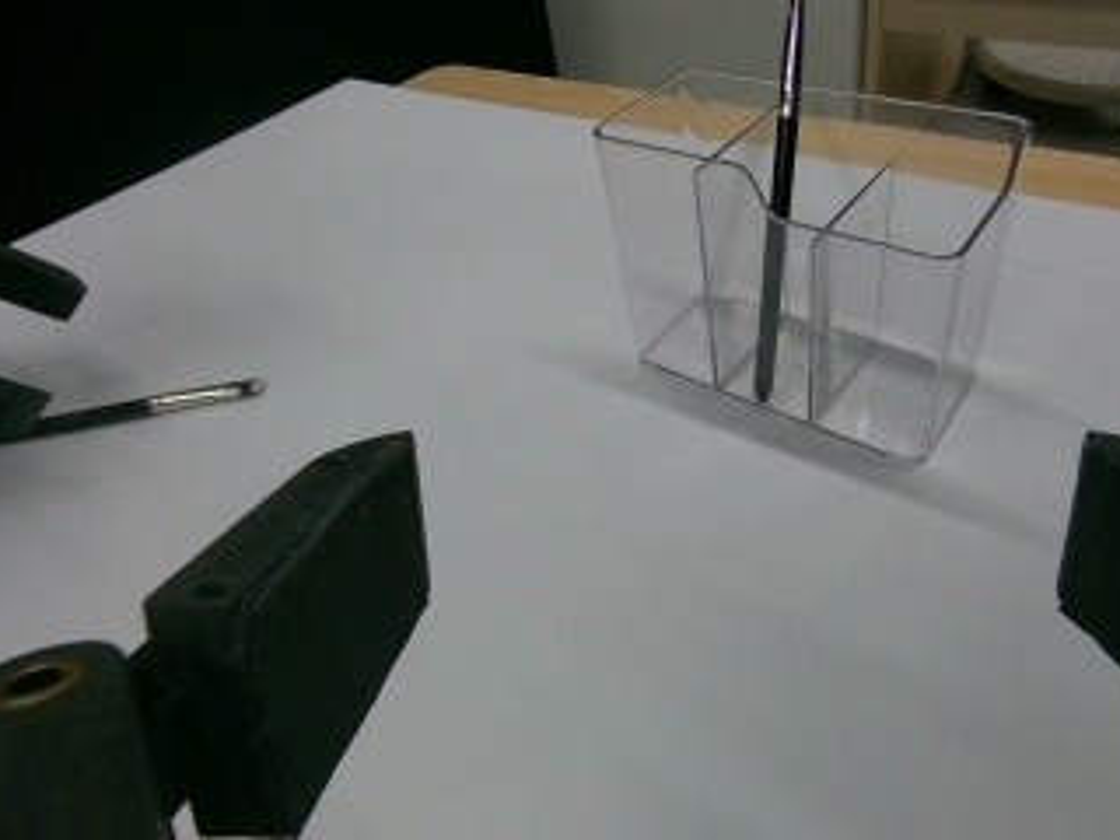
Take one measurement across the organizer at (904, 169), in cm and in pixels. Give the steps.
Physical span: about 11.2 cm
Edges: (751, 402), (821, 91)
Apparent span = sqrt((821 - 751)^2 + (402 - 91)^2) = 319 px
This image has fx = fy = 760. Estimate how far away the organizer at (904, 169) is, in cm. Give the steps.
Depth = focal length * physical span / apparent span = 760 * 11.2 / 319 = 26.7 cm
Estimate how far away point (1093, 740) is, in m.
0.193
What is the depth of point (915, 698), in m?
0.206
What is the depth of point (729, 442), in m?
0.284
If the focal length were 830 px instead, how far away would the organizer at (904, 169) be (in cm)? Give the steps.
Depth = focal length * physical span / apparent span = 830 * 11.2 / 319 = 29.1 cm
